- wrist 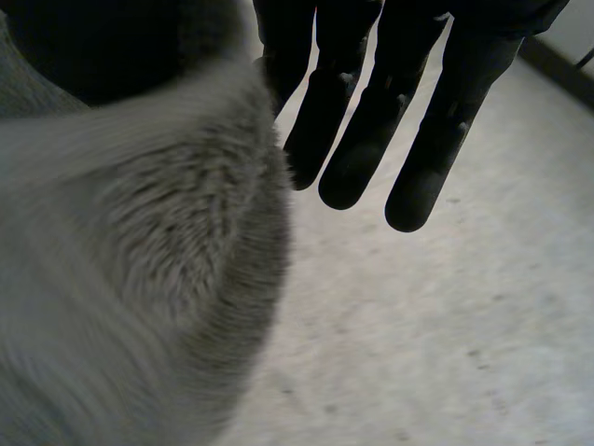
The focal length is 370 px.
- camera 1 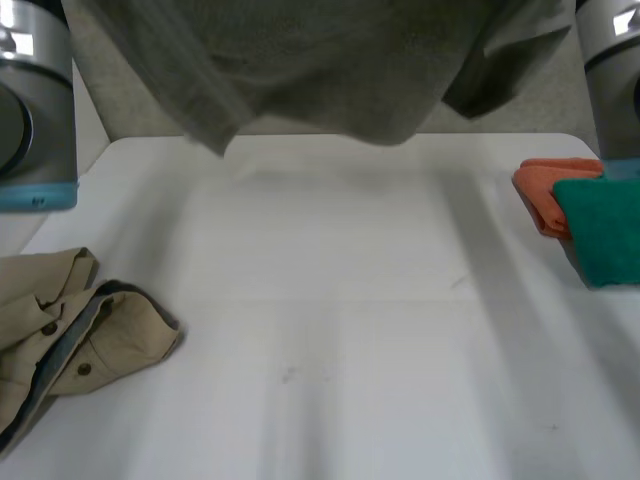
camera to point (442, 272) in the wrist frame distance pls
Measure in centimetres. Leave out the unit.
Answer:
67.2
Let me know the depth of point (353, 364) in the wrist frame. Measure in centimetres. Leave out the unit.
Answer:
54.5
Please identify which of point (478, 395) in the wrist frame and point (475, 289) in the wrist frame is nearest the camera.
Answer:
point (478, 395) in the wrist frame
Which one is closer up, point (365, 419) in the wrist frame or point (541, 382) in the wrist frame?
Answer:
point (365, 419) in the wrist frame
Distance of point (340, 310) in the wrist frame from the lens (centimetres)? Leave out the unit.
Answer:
58.4
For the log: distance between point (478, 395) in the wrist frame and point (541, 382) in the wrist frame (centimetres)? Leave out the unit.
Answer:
12.6
